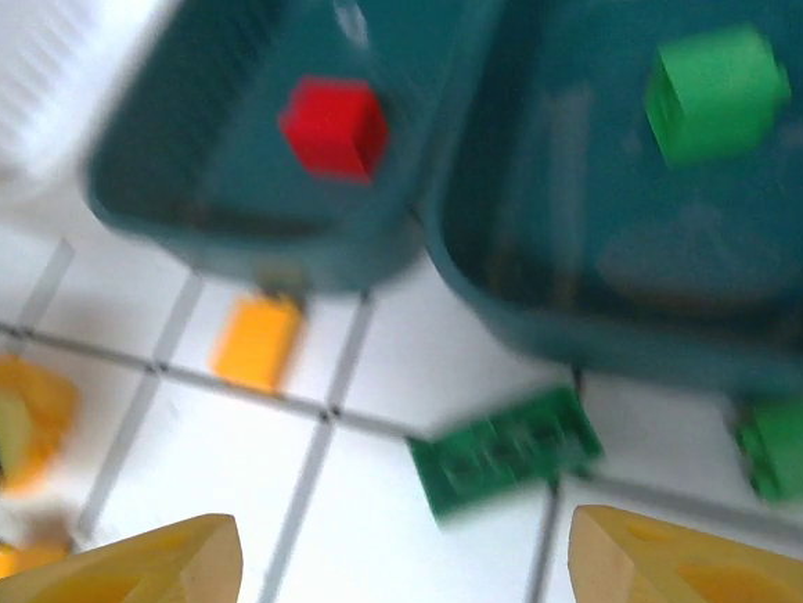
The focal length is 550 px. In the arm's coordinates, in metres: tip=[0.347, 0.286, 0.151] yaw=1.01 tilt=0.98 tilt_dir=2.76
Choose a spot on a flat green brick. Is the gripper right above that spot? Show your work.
Flat green brick: pixel (501, 451)
Going straight down, the gripper lands at: (487, 588)
Offset right in the image ≈ 0.011 m
Offset up in the image ≈ 0.044 m
Image right, in the arm's axes = (cos(yaw), sin(yaw)) = (cos(1.01), sin(1.01)) = (0.532, 0.847)
Image up, in the arm's axes = (-sin(yaw), cos(yaw)) = (-0.847, 0.532)
Move = offset right × image right + offset up × image up = 0.011 × (0.532, 0.847) + 0.044 × (-0.847, 0.532) = (-0.031, 0.033) m
New position = tip + move = (0.347, 0.286) + (-0.031, 0.033) = (0.316, 0.319) m
Length of the move = √((-0.031)² + 0.033²) = 0.045 m
Lined up (within 0.02 m)? 0.045 ≥ 0.02, so no
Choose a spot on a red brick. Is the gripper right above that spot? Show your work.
Red brick: pixel (335, 128)
Going straight down, the gripper lands at: (487, 588)
Offset right in the image ≈ -0.049 m
Offset up in the image ≈ 0.200 m
Image right, in the arm's axes = (cos(yaw), sin(yaw)) = (cos(1.01), sin(1.01)) = (0.532, 0.847)
Image up, in the arm's axes = (-sin(yaw), cos(yaw)) = (-0.847, 0.532)
Move = offset right × image right + offset up × image up = -0.049 × (0.532, 0.847) + 0.200 × (-0.847, 0.532) = (-0.195, 0.065) m
New position = tip + move = (0.347, 0.286) + (-0.195, 0.065) = (0.152, 0.351) m
Length of the move = √((-0.195)² + 0.065²) = 0.206 m
Lined up (within 0.02 m)? 0.206 ≥ 0.02, so no
